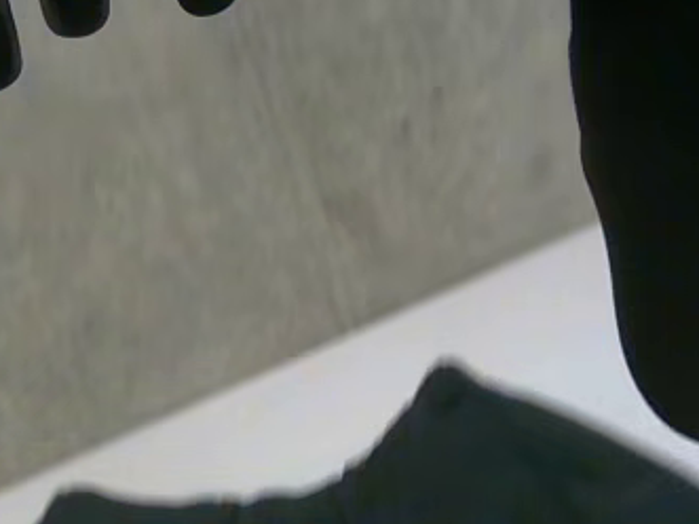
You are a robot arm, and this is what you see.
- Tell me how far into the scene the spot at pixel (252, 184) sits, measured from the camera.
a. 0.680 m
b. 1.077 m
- a. 0.680 m
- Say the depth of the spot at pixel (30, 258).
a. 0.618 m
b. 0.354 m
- a. 0.618 m
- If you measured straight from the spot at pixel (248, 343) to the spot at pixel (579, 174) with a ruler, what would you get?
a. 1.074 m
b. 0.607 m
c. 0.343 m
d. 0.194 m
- c. 0.343 m
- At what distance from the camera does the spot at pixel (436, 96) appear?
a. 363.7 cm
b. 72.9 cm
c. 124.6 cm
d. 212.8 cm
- b. 72.9 cm
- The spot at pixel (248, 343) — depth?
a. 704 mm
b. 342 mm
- a. 704 mm
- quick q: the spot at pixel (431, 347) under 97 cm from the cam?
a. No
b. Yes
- b. Yes
